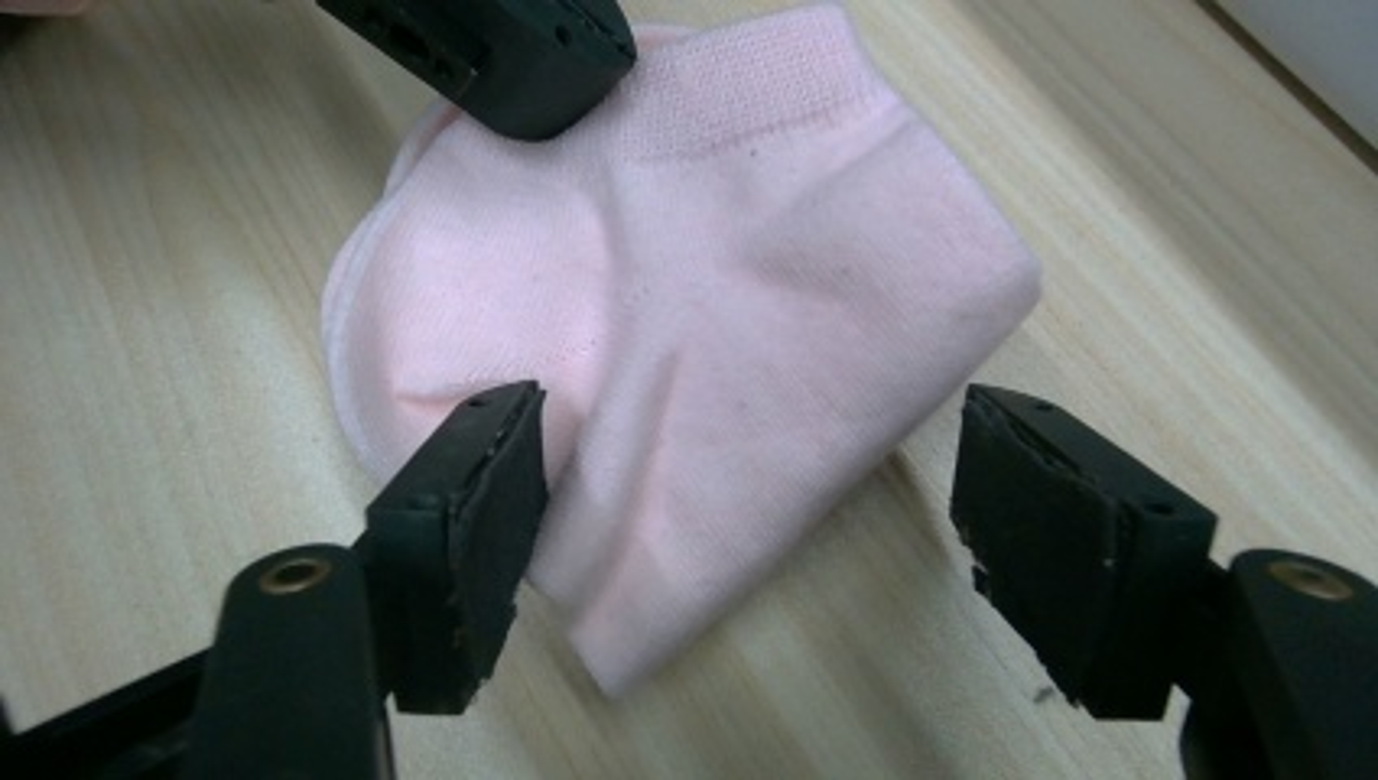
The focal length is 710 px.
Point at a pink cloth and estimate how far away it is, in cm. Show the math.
Pixel: (739, 261)
Edges: (509, 140), (847, 490)
Apparent size = sqrt((847 - 509)**2 + (490 - 140)**2) = 487 px
True size ~ 7.5 cm
Depth = focal length * true size / apparent size = 710 * 7.5 / 487 = 10.9 cm
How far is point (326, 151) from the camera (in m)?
0.132
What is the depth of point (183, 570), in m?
0.109
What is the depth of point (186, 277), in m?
0.124
